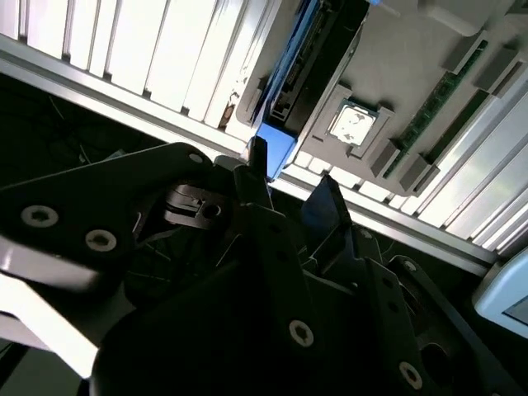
Could you tell me whether the processor chip would fit into a gap 7 cm wide?
A. No B. Yes
B. Yes
How far away does the processor chip sit from the point where this was shot?
A. 30.4 cm B. 93.2 cm C. 17.4 cm D. 53.2 cm
A. 30.4 cm
